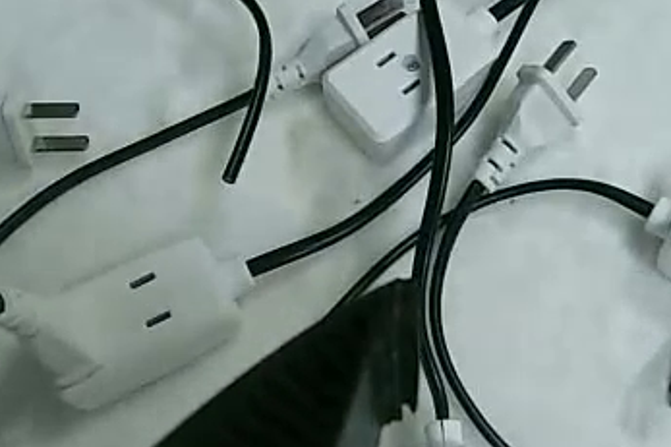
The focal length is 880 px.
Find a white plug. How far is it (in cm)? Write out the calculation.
Position in the image: (145, 318)
Edges: (113, 270), (145, 384)
Size in pixels = sqrt((145 - 113)^2 + (384 - 270)^2) = 118 px
Real size ≈ 3.1 cm
Depth = focal length * real size / size in pixels = 880 * 3.1 / 118 = 23.1 cm
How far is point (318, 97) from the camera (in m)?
0.27
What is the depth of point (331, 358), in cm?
11.3
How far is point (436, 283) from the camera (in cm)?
24.5
